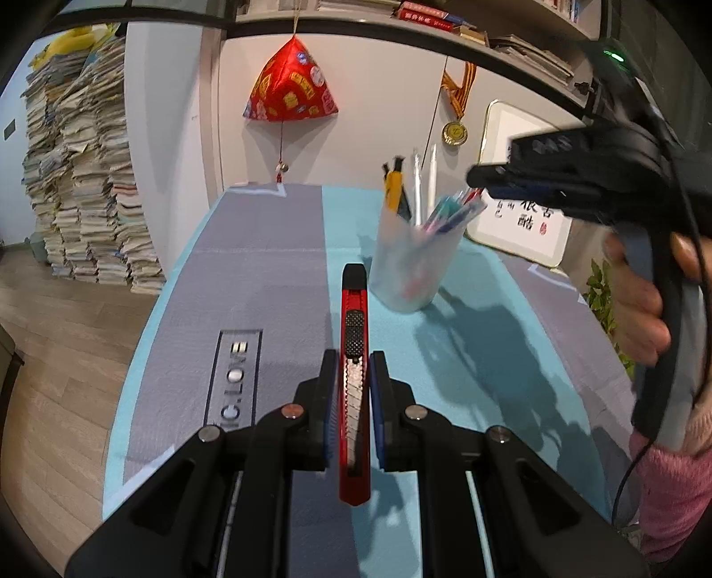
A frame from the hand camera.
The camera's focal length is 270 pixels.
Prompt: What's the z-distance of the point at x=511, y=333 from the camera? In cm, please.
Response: 26.3 cm

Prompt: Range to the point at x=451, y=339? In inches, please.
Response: 9.7 in

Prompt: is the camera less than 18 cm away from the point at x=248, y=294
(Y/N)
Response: N

